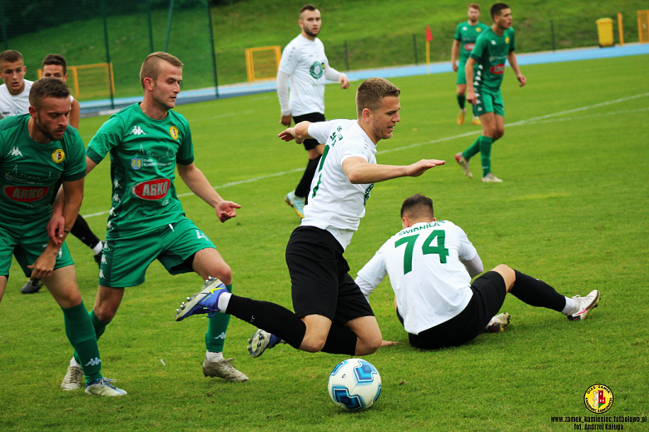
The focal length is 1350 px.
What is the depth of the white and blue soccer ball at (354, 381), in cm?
737.9
